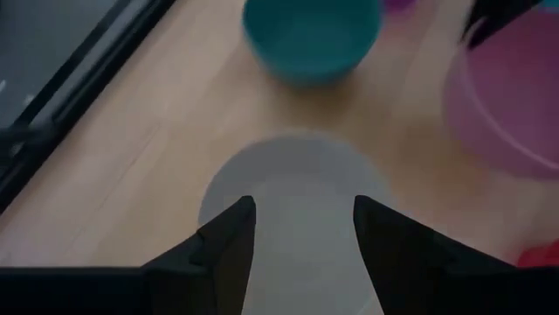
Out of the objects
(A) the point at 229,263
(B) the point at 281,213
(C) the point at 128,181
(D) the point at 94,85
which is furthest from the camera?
(D) the point at 94,85

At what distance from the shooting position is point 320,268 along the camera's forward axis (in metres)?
0.275

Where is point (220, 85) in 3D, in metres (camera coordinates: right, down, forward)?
(-0.079, -0.097, 0.366)

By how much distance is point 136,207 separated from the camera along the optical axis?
0.318 meters

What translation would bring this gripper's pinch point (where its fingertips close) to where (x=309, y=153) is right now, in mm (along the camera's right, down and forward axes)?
(18, -26, 171)

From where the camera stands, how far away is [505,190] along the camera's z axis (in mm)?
305

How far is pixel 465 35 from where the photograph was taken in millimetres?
235

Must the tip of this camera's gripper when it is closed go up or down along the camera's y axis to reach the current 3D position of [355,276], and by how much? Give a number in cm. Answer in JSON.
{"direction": "down", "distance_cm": 9.2}

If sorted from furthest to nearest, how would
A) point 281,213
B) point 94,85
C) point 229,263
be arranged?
1. point 94,85
2. point 281,213
3. point 229,263

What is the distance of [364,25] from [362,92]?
0.250ft

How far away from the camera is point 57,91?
1.189ft

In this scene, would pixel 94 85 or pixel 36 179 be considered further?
pixel 94 85

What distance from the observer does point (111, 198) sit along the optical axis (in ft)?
1.059

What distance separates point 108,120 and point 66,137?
0.055m

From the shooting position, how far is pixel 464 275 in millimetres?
53

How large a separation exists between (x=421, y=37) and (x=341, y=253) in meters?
0.304

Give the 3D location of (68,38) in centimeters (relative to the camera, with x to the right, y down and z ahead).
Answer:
(-31.8, -18.3, 41.8)

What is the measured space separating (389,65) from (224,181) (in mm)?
260

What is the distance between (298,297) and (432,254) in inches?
8.84

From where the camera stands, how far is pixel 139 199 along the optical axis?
1.052 ft

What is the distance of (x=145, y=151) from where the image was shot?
34.0 centimetres

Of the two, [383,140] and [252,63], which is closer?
[383,140]

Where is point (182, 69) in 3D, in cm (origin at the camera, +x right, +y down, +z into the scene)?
(-13.3, -12.2, 37.8)

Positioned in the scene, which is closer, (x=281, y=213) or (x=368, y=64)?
(x=281, y=213)

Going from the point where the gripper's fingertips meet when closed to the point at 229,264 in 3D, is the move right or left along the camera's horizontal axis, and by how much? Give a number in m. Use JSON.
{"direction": "left", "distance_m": 0.023}

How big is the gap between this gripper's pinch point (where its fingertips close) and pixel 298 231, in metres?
0.190

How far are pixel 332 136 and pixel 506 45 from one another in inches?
7.18
